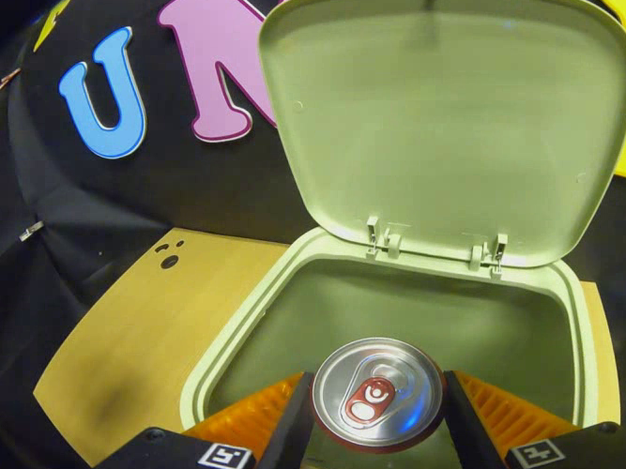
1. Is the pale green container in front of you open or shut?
It is open, with its top swung up.
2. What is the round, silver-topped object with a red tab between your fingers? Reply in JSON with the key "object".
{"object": "drink can"}
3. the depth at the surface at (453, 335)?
26.6cm
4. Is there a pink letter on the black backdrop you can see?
Yes, there is a pink letter on the black backdrop.
